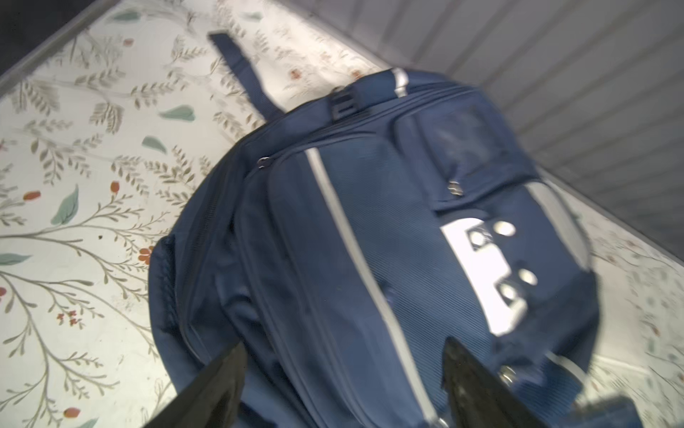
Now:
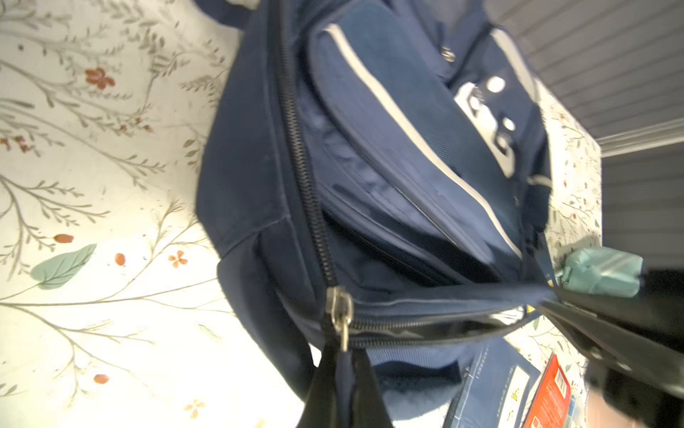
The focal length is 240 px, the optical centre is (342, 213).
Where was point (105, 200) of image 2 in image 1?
[119, 370]
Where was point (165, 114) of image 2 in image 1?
hidden
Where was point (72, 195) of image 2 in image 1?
[94, 365]
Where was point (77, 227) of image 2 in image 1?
[87, 400]
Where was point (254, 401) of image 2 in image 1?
out of view
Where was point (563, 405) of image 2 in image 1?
out of view
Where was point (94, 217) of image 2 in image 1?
[104, 389]
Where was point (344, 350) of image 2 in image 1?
moved
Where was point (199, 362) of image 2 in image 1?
out of view
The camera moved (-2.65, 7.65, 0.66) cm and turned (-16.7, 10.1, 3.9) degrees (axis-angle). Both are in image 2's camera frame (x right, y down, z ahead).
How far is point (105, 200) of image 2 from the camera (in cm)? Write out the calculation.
Same point in image 1: (119, 370)
Lens distortion: small, but non-square pixels can throw off triangulation
Estimated depth ≈ 16.2 cm
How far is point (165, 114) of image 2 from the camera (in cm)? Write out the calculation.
Same point in image 1: hidden, so can't triangulate
Estimated depth ≈ 18.2 cm
